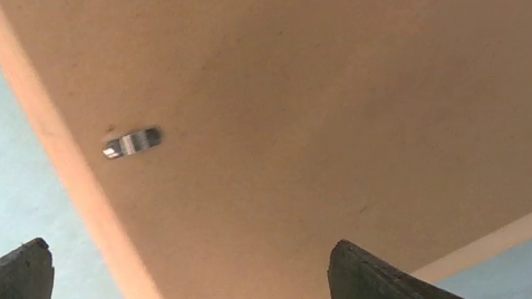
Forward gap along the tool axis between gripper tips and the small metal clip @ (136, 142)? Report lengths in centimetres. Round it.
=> 6cm.
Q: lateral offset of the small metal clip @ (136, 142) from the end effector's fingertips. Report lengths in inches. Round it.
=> Left: 1in.
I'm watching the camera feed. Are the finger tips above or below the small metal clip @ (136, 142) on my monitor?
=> Below.
